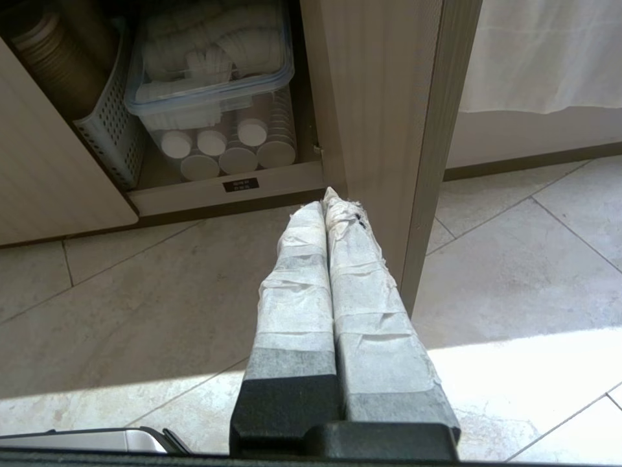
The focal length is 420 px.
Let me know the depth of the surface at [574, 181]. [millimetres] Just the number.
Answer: 895
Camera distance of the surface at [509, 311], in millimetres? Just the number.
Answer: 747
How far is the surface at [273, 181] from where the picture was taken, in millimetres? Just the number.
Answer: 853
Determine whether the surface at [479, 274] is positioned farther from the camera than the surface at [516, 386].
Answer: Yes.
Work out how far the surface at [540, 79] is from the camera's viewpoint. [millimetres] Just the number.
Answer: 641
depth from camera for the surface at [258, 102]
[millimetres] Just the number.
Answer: 714
